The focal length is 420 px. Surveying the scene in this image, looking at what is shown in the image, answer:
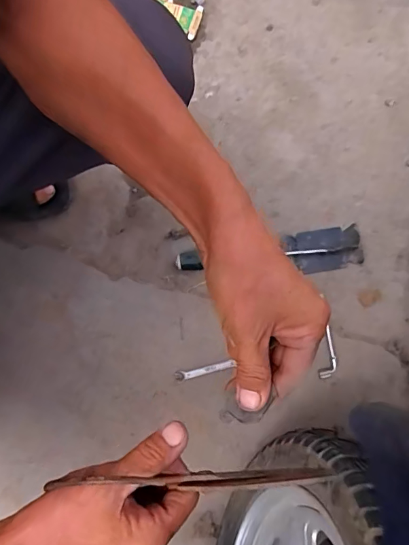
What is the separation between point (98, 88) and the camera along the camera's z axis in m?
0.29

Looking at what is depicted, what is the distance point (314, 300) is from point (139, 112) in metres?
0.17

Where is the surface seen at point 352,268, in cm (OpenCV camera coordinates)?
(25.0, -0.6, 69.9)

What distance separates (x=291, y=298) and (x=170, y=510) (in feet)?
0.57

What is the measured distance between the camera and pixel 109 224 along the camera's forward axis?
0.70 meters

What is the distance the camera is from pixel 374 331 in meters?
0.69

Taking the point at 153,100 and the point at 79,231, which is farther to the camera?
the point at 79,231

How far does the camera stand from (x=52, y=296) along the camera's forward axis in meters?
0.69

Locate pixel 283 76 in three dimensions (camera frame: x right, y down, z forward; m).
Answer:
(0.139, -0.343, 0.725)

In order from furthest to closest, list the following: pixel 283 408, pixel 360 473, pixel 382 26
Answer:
pixel 382 26 > pixel 283 408 > pixel 360 473

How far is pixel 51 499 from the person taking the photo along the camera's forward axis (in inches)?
10.80

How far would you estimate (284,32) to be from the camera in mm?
737

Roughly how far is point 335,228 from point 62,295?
1.548 feet

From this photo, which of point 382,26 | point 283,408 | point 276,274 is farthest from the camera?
point 382,26

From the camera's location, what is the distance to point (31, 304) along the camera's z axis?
688 millimetres

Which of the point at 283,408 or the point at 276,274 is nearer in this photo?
the point at 276,274

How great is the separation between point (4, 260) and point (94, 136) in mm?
470

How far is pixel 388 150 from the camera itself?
732mm

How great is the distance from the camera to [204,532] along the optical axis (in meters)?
0.62

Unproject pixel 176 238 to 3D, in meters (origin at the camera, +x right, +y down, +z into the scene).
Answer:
(-0.047, -0.057, 0.690)

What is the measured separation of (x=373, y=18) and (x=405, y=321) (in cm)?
57.1

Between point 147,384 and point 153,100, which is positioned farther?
point 147,384

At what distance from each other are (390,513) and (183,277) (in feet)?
1.54
